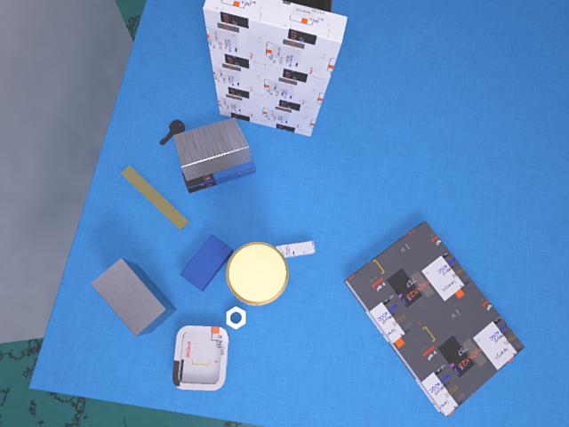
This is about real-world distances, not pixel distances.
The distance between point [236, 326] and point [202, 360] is 0.064m.
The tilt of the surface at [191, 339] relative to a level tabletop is 0 degrees.
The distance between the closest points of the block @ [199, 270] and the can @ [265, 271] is 0.014m.
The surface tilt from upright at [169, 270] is 90 degrees.
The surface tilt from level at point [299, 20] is 0 degrees.
